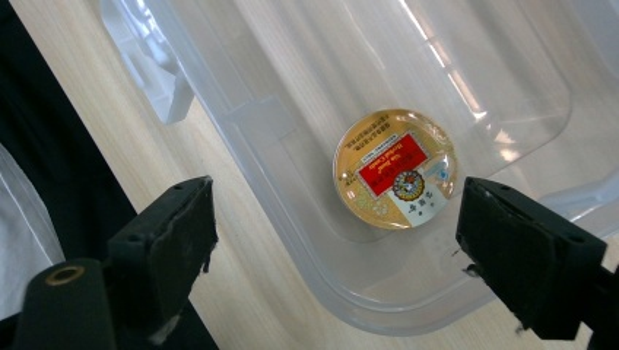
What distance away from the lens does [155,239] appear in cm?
6.5

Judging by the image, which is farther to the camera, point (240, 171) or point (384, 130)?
point (240, 171)

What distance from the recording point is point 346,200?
182mm

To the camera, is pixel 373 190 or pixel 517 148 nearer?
pixel 373 190

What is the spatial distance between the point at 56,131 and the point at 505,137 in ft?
1.094

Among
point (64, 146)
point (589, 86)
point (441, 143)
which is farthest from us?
point (64, 146)

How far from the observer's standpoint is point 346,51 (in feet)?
0.676

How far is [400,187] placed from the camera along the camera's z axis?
0.591ft

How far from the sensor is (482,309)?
0.207 metres

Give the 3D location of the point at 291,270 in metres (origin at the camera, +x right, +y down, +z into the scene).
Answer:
(-0.012, 0.064, 0.211)

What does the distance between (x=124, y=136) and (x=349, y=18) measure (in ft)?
0.558

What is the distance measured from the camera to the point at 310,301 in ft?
0.693

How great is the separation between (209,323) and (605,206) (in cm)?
26.8

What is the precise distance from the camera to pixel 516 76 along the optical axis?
0.201 metres

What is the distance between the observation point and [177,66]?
114 millimetres

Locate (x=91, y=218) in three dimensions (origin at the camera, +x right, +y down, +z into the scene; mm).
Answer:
(-180, 36, 261)

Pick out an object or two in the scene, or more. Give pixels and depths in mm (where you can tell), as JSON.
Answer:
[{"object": "red label", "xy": [399, 169], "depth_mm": 180}, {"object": "latch", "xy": [158, 72]}]

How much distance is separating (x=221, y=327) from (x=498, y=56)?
0.837 ft
